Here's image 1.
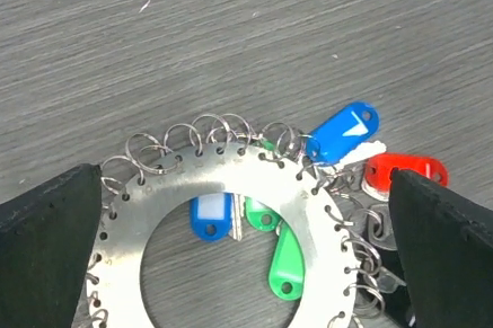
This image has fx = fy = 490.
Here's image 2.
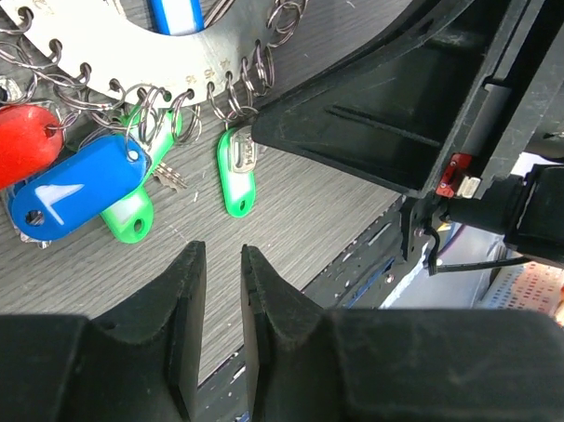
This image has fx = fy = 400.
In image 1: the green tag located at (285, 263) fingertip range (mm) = 123
